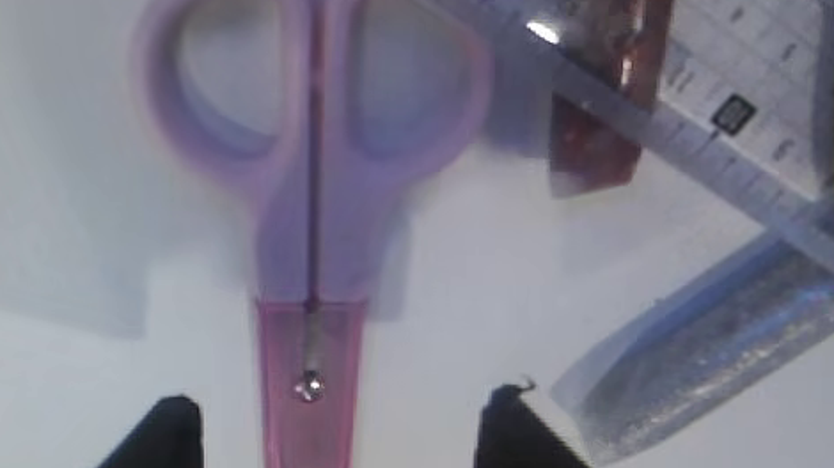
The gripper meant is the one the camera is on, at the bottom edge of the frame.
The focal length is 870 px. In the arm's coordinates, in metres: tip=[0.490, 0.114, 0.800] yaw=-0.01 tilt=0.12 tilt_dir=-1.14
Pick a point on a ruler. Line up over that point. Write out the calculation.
Ruler: at (607, 29)
Spot straight below the gripper: (332, 336)
Gap right in the picture ≈ 0.036 m
Gap up in the picture ≈ 0.053 m
Picture right, in the arm's axes = (cos(yaw), sin(yaw)) = (cos(-0.01), sin(-0.01)) = (1.000, -0.010)
Picture up, in the arm's axes = (-sin(yaw), cos(yaw)) = (0.010, 1.000)
Move = gap right × picture right + gap up × picture up = 0.036 × (1.000, -0.010) + 0.053 × (0.010, 1.000) = (0.037, 0.053) m
Goal = tip + move = (0.490, 0.114) + (0.037, 0.053) = (0.527, 0.167) m
Distance to move = √(0.037² + 0.053²) = 0.065 m
Lined up before moving (within 0.02 m)? 0.065 ≥ 0.02, so no
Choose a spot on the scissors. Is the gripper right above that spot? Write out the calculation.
Scissors: at (309, 275)
Spot straight below the gripper: (332, 336)
Gap right in the picture ≈ -0.004 m
Gap up in the picture ≈ 0.012 m
Picture right, in the arm's axes = (cos(yaw), sin(yaw)) = (cos(-0.01), sin(-0.01)) = (1.000, -0.010)
Picture up, in the arm's axes = (-sin(yaw), cos(yaw)) = (0.010, 1.000)
Move = gap right × picture right + gap up × picture up = -0.004 × (1.000, -0.010) + 0.012 × (0.010, 1.000) = (-0.004, 0.012) m
Goal = tip + move = (0.490, 0.114) + (-0.004, 0.012) = (0.486, 0.126) m
Distance to move = √((-0.004)² + 0.012²) = 0.013 m
Lined up (within 0.02 m)? 0.013 < 0.02, so yes
